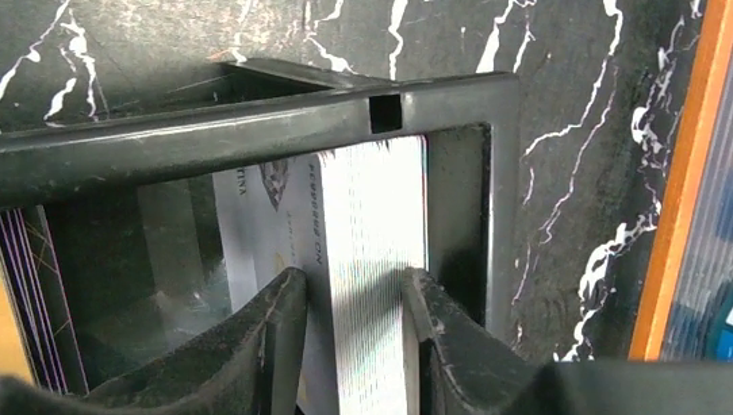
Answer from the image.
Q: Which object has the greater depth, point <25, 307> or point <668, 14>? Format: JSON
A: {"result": "point <668, 14>"}
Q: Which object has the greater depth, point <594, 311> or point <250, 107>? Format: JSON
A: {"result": "point <594, 311>"}
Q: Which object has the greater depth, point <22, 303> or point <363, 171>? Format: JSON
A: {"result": "point <22, 303>"}
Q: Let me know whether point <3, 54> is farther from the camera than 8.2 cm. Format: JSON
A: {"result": true}
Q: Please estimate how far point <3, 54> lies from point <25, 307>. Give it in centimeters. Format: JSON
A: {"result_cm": 6.6}
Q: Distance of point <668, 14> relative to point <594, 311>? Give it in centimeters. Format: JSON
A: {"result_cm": 14.6}
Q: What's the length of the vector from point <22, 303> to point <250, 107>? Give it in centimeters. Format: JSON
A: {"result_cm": 10.2}
